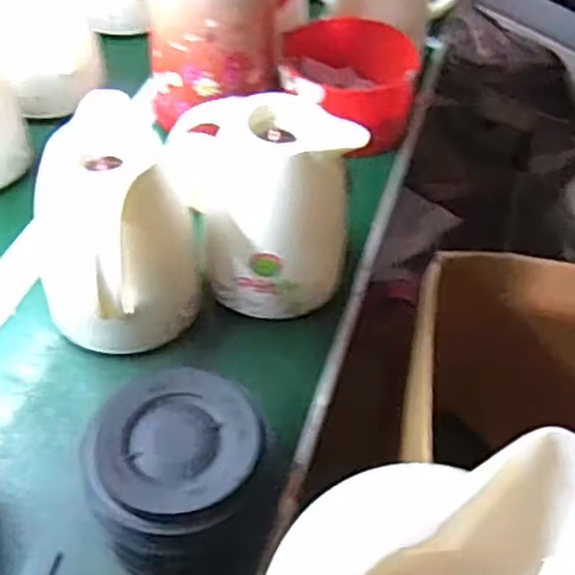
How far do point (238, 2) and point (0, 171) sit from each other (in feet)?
1.069

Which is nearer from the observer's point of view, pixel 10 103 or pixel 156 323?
pixel 156 323

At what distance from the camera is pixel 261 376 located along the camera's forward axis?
28.05 inches

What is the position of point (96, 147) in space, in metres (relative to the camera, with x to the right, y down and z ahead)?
(-0.164, -0.120, 0.635)

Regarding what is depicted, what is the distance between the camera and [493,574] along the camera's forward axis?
0.802 feet

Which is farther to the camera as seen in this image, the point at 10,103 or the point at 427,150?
the point at 427,150

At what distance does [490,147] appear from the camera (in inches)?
68.55

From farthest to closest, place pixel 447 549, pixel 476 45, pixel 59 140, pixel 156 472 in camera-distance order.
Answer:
pixel 476 45 → pixel 59 140 → pixel 156 472 → pixel 447 549

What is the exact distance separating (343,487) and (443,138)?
1518 mm

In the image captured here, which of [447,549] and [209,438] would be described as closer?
[447,549]

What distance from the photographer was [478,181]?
1.732m

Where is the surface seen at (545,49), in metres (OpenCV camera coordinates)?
(0.486, -0.448, 1.382)

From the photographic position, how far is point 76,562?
547 mm

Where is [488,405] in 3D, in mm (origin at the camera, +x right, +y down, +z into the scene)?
(286, 167, 1066)

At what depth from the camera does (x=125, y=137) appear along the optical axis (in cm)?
65.0

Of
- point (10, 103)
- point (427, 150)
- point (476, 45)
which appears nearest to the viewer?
point (10, 103)

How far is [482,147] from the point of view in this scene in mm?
1736

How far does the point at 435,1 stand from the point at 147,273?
2.129 feet

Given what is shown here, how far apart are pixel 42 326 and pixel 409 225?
0.711m

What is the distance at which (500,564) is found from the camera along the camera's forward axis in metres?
0.244

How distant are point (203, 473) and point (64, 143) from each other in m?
0.297

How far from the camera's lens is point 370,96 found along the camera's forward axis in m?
0.938

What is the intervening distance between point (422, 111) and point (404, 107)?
108 mm
